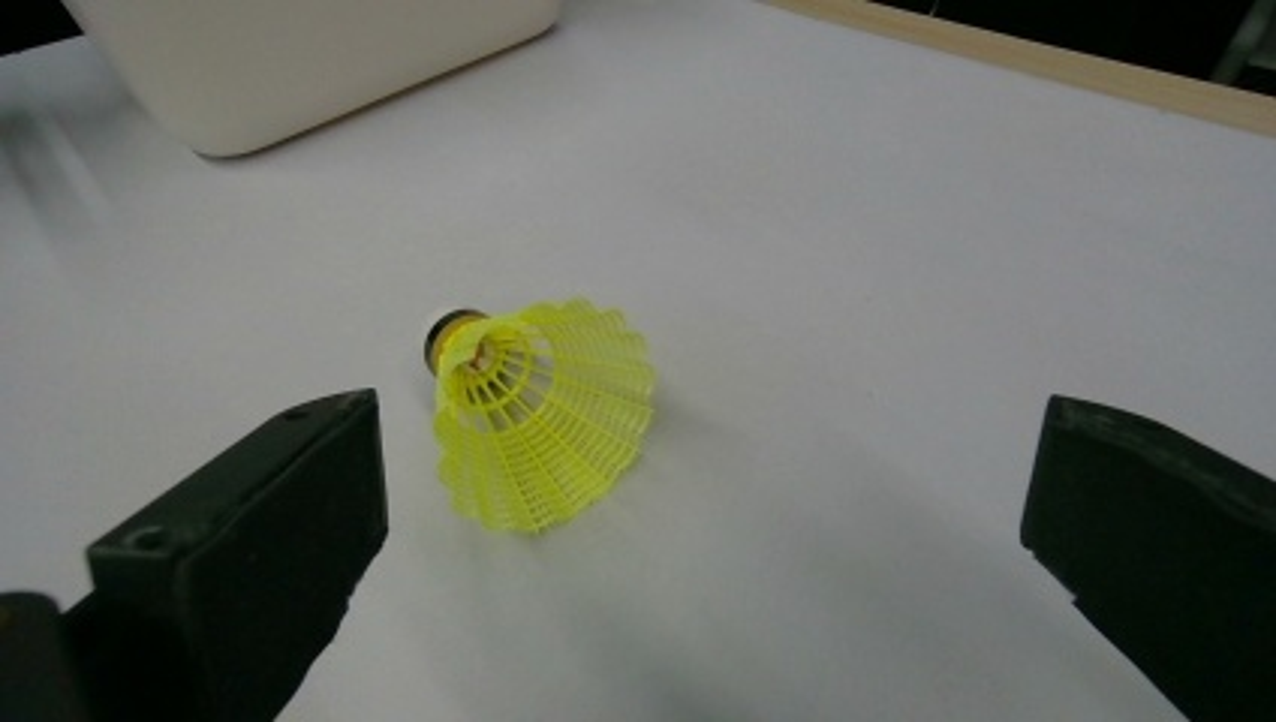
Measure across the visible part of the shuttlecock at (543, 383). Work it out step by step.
Physical span: about 6.1 cm
Edges: (540, 306), (549, 525)
Span in the image = sqrt((549 - 540)^2 + (525 - 306)^2) = 219 px
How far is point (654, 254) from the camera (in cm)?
25.9
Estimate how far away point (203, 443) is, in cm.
21.3
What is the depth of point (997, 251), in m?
0.242
